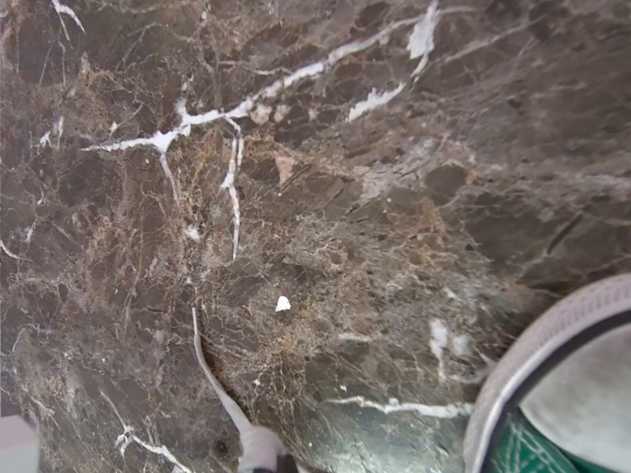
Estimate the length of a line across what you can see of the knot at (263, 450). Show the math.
True size: about 2.5 cm
Endpoints: (242, 449), (283, 452)
Apparent size = sqrt((283 - 242)^2 + (452 - 449)^2) = 41 px
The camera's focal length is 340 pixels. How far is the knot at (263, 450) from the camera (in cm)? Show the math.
Depth = focal length * true size / apparent size = 340 * 2.5 / 41 = 20.7 cm
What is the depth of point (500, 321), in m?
0.15
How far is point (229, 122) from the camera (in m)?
0.22
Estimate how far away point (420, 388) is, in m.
0.17
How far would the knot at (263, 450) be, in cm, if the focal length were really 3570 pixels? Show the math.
Depth = focal length * true size / apparent size = 3570 * 2.5 / 41 = 217.7 cm
